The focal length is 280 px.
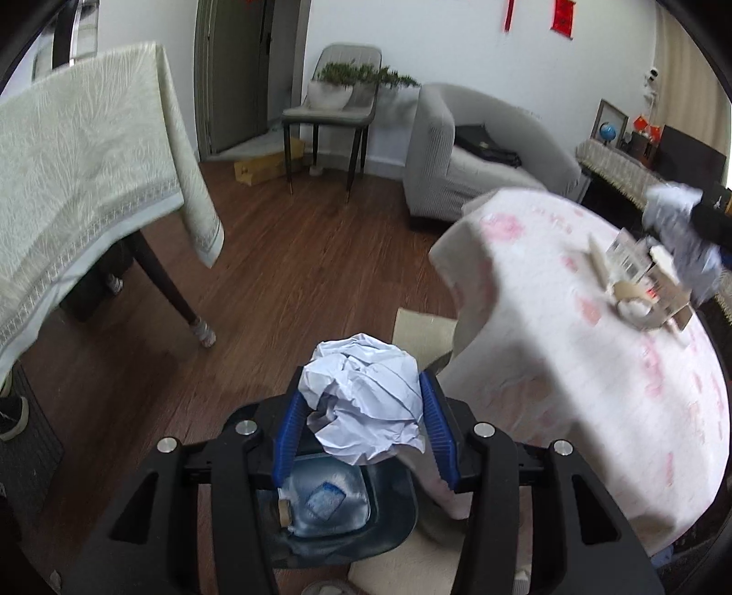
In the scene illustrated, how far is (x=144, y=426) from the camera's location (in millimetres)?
489

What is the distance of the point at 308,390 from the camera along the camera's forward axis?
0.095 meters

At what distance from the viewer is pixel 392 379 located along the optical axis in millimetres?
98

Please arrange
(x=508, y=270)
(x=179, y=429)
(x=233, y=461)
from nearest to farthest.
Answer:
(x=233, y=461) < (x=508, y=270) < (x=179, y=429)

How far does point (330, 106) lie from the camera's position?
3.559 ft

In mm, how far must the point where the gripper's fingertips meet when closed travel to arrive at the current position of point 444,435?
59

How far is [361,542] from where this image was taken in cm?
37.9

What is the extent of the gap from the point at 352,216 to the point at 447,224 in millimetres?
453

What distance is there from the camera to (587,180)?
1060 mm

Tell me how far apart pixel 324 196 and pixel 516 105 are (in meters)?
1.217

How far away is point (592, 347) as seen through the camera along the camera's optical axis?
0.140 meters

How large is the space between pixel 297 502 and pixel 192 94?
2.371 metres

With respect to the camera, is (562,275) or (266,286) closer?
(562,275)

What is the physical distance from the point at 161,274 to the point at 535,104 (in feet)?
6.072

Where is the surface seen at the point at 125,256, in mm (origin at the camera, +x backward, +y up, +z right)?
(-811, 188, -953)

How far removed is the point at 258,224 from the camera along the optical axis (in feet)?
3.666

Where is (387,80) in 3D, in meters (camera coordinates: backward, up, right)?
(-1.048, 1.079, 0.113)

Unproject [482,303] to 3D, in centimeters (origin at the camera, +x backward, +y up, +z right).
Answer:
(-20.4, 0.0, 9.1)

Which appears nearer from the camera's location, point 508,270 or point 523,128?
point 508,270

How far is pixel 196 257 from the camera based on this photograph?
3.062 ft

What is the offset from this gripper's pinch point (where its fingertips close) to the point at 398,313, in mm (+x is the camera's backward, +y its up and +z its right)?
(-719, 3, 104)

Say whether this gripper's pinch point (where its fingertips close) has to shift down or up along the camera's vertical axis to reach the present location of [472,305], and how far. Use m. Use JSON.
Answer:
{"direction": "up", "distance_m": 0.032}

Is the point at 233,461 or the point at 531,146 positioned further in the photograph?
the point at 531,146

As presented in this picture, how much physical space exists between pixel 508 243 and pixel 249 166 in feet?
5.326

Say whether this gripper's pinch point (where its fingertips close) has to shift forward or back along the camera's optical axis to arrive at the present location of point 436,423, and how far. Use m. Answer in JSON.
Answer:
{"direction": "back", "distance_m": 0.044}

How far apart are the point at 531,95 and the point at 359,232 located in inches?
51.10

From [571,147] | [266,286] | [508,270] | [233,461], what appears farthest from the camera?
[571,147]
